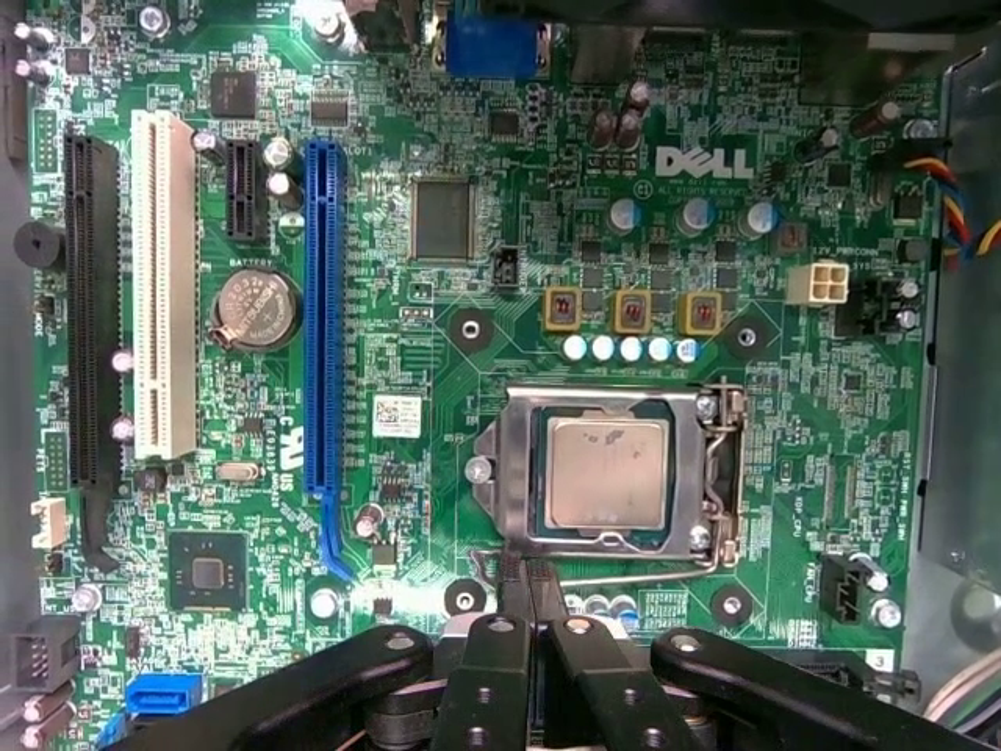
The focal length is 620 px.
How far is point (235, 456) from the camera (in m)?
0.171
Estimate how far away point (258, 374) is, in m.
0.169
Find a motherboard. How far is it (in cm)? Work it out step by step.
Location: (468, 312)
Endpoints: (36, 374), (925, 374)
Apparent span = 925 - 36 = 889 px
Real span ~ 24.5 cm
Distance = focal length * real span / apparent span = 620 * 24.5 / 889 = 17.1 cm
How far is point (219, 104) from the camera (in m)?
0.164
